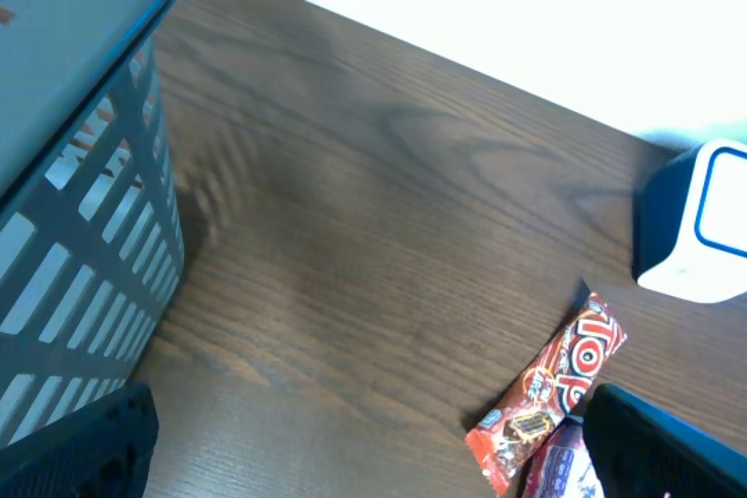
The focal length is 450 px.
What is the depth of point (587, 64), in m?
0.413
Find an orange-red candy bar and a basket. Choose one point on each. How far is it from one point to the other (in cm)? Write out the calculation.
Orange-red candy bar: at (549, 388), depth: about 34.5 cm
Basket: at (54, 248), depth: about 14.2 cm
Offset in the image plane: about 26.3 cm
Depth offset = 34.5 - 14.2 = 20.3 cm
Distance = sqrt(offset in the image plane^2 + depth offset^2) = sqrt(26.3^2 + 20.3^2) = 33.2 cm
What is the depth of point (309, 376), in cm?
33.1
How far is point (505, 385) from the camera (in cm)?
36.2
